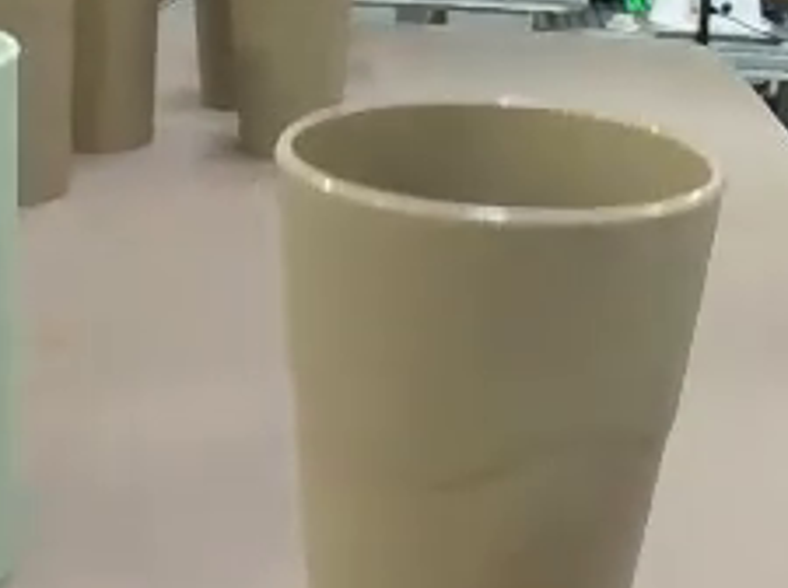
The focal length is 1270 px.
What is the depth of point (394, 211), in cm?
21.5
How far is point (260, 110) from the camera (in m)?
0.806
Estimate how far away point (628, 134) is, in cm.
27.3
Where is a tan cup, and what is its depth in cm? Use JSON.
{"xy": [492, 260], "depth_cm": 21.2}
